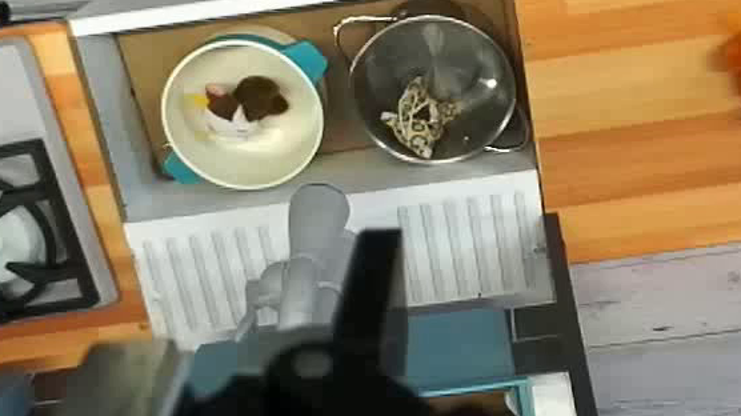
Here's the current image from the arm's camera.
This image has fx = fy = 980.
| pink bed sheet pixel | No pink bed sheet in view. |
